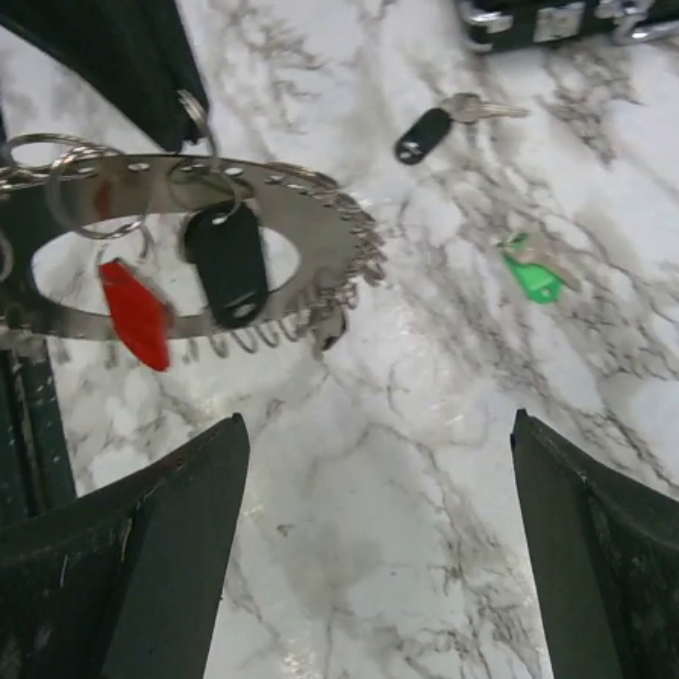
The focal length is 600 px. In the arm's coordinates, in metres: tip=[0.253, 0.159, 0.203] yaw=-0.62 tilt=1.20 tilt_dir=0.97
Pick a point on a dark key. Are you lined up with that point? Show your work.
Dark key: at (223, 249)
Where the gripper would land, going straight down: (409, 499)
Gap right in the image ≈ -0.043 m
Gap up in the image ≈ 0.049 m
Image right, in the arm's axes = (cos(yaw), sin(yaw)) = (cos(-0.62), sin(-0.62)) = (0.814, -0.581)
Image up, in the arm's axes = (-sin(yaw), cos(yaw)) = (0.581, 0.814)
Move = gap right × image right + gap up × image up = -0.043 × (0.814, -0.581) + 0.049 × (0.581, 0.814) = (-0.007, 0.065) m
New position = tip + move = (0.253, 0.159) + (-0.007, 0.065) = (0.246, 0.224) m
Distance to move = √((-0.007)² + 0.065²) = 0.065 m
Lined up (within 0.02 m)? 0.065 ≥ 0.02, so no
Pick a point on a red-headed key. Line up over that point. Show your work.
Red-headed key: at (138, 314)
Where the gripper would land, going straight down: (409, 499)
Gap right in the image ≈ -0.071 m
Gap up in the image ≈ 0.036 m
Image right, in the arm's axes = (cos(yaw), sin(yaw)) = (cos(-0.62), sin(-0.62)) = (0.814, -0.581)
Image up, in the arm's axes = (-sin(yaw), cos(yaw)) = (0.581, 0.814)
Move = gap right × image right + gap up × image up = -0.071 × (0.814, -0.581) + 0.036 × (0.581, 0.814) = (-0.037, 0.071) m
New position = tip + move = (0.253, 0.159) + (-0.037, 0.071) = (0.216, 0.230) m
Distance to move = √((-0.037)² + 0.071²) = 0.080 m
Lined up before the move (within 0.02 m)? 0.080 ≥ 0.02, so no
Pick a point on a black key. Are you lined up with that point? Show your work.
Black key: at (432, 128)
Where the gripper would land, going straight down: (409, 499)
Gap right in the image ≈ 0.019 m
Gap up in the image ≈ 0.242 m
Image right, in the arm's axes = (cos(yaw), sin(yaw)) = (cos(-0.62), sin(-0.62)) = (0.814, -0.581)
Image up, in the arm's axes = (-sin(yaw), cos(yaw)) = (0.581, 0.814)
Move = gap right × image right + gap up × image up = 0.019 × (0.814, -0.581) + 0.242 × (0.581, 0.814) = (0.156, 0.186) m
New position = tip + move = (0.253, 0.159) + (0.156, 0.186) = (0.409, 0.345) m
Distance to move = √(0.156² + 0.186²) = 0.243 m
Lined up (within 0.02 m)? 0.243 ≥ 0.02, so no
